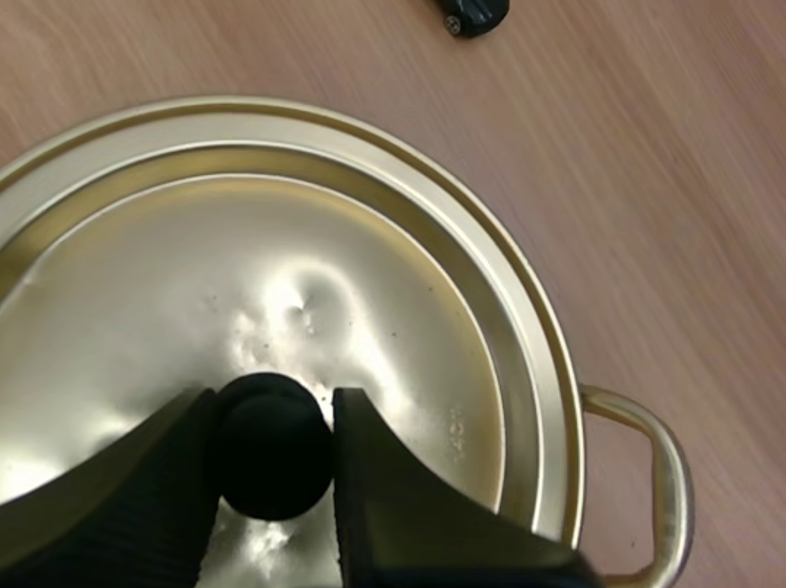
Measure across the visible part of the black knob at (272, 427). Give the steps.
Actual size ≈ 3.0 cm
Edges: (272, 372), (272, 520)
Size in pixels = 520 − 372 = 148 px
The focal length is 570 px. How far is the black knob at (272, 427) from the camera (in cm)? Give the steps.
Depth = focal length × actual size / size in pixels = 570 × 3.0 / 148 = 11.6 cm
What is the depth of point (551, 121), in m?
0.26
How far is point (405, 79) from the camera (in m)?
0.24
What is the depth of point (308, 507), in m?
0.12
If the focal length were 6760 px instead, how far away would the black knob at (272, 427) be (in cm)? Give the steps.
Depth = focal length × actual size / size in pixels = 6760 × 3.0 / 148 = 137.0 cm
